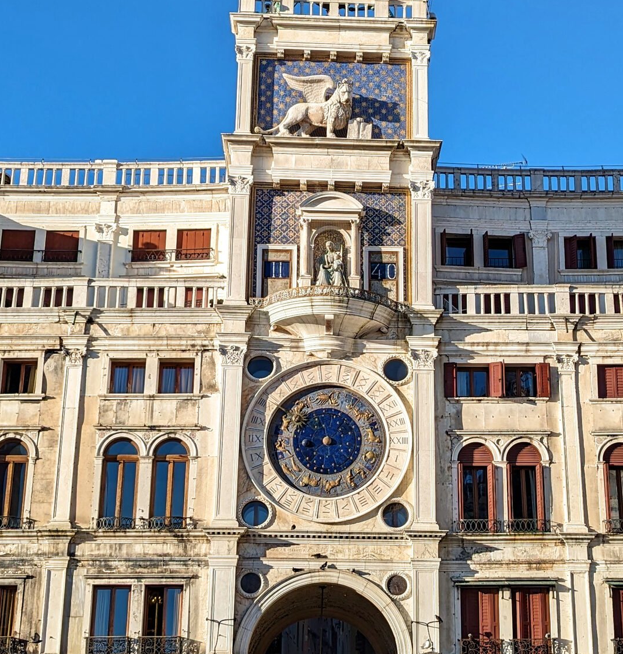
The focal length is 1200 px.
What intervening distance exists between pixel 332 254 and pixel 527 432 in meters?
9.08

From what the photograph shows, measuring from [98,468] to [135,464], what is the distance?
1.20m

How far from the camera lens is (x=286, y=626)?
44.4 meters

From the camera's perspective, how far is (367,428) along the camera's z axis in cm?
4050

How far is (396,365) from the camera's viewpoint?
41.2 m

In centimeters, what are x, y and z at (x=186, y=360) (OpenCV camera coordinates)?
(-432, 117, 4138)

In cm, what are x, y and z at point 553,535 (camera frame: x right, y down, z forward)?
(797, 684, 3898)

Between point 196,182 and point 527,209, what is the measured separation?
43.8 feet

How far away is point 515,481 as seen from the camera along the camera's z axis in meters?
40.2

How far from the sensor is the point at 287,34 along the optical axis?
45.3m

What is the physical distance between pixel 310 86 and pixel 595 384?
15237 mm

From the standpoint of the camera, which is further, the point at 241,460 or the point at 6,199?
the point at 6,199

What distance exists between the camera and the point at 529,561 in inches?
1529

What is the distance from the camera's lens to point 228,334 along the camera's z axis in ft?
134

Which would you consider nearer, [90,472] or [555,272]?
[90,472]

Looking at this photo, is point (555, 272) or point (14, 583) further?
point (555, 272)

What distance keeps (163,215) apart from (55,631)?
57.2 ft

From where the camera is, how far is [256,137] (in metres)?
43.4

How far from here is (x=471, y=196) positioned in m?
47.9

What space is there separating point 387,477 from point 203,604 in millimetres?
7297

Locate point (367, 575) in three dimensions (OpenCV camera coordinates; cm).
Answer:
(182, 803, 3839)
